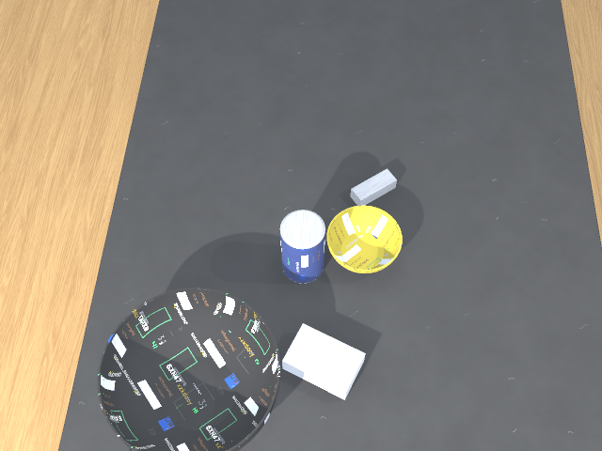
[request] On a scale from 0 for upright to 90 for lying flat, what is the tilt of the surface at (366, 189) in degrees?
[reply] 89
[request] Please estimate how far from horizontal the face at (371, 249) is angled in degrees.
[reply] 0
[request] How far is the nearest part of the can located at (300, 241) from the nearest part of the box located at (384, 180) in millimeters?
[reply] 110
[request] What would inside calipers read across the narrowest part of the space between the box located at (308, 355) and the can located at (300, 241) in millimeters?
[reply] 80
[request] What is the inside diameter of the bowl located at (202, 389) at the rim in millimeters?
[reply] 237
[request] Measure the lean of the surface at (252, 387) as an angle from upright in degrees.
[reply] 53
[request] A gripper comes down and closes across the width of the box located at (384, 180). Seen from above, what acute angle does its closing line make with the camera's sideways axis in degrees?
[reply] 57
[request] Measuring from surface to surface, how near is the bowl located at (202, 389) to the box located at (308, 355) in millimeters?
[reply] 21
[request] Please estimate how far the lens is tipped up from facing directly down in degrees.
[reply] 30
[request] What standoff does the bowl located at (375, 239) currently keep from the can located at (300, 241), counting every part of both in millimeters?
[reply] 7
